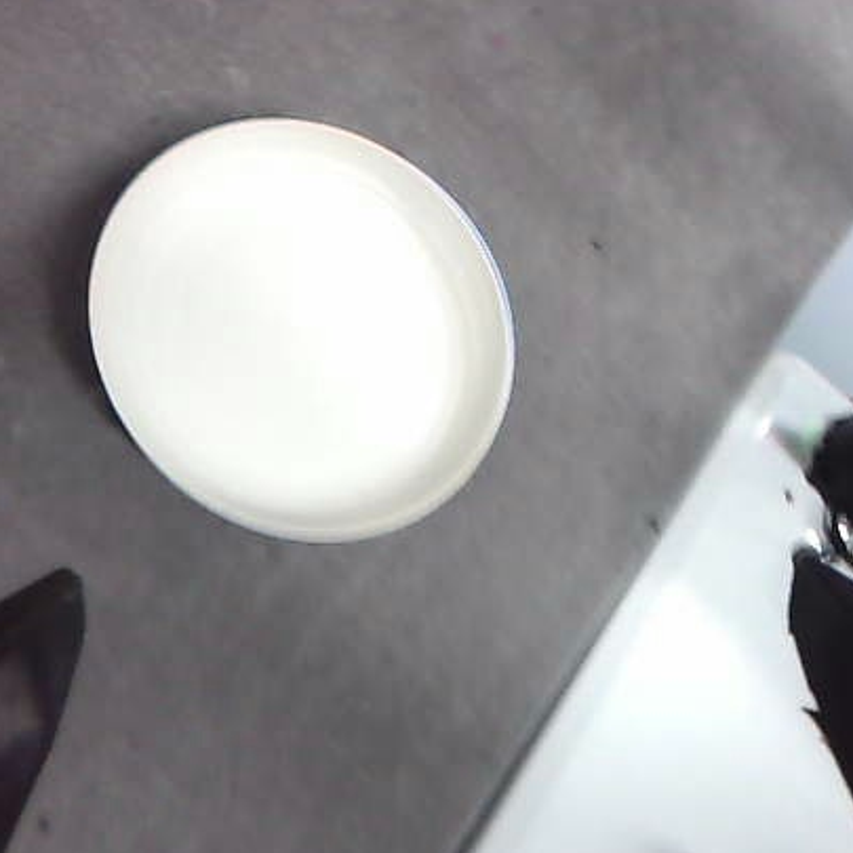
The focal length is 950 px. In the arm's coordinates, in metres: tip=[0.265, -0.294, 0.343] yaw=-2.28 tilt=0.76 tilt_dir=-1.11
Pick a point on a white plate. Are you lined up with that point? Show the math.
White plate: pixel (298, 327)
Where the gripper would land if lowered straight down: (183, 664)
Offset right in the image ≈ 0.040 m
Offset up in the image ≈ 0.155 m
Image right, in the arm's axes = (cos(yaw), sin(yaw)) = (cos(-2.28), sin(-2.28)) = (-0.651, -0.759)
Image up, in the arm's axes = (-sin(yaw), cos(yaw)) = (0.759, -0.651)
Move = offset right × image right + offset up × image up = 0.040 × (-0.651, -0.759) + 0.155 × (0.759, -0.651) = (0.092, -0.131) m
Goal = tip + move = (0.265, -0.294) + (0.092, -0.131) = (0.357, -0.425) m
Distance to move = √(0.092² + (-0.131)²) = 0.160 m
Lined up (within 0.02 m)? 0.160 ≥ 0.02, so no
